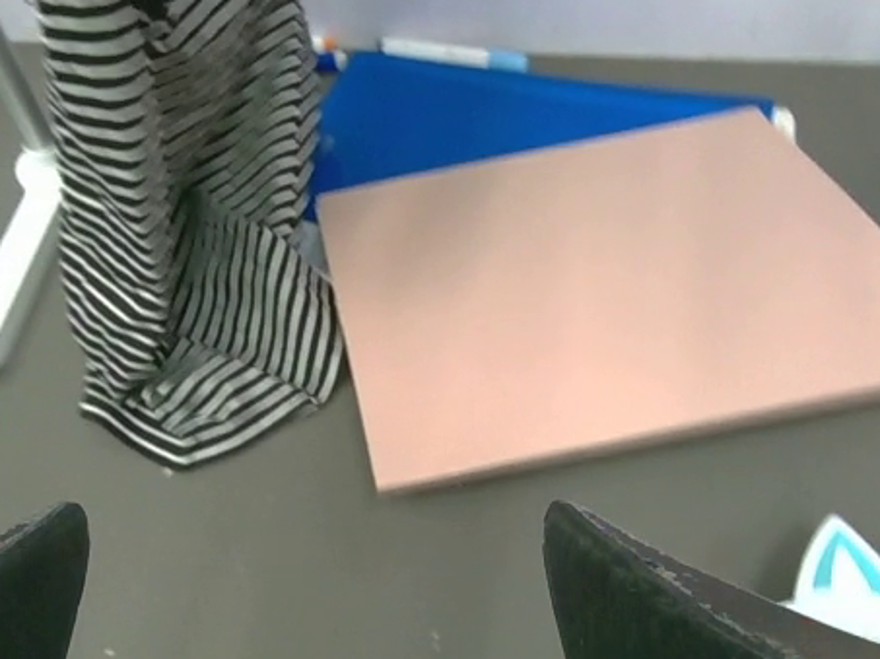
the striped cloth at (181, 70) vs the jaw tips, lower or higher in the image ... higher
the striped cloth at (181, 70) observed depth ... 36.6 cm
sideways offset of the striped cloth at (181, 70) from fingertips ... left by 6.9 cm
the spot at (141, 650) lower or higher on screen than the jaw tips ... lower
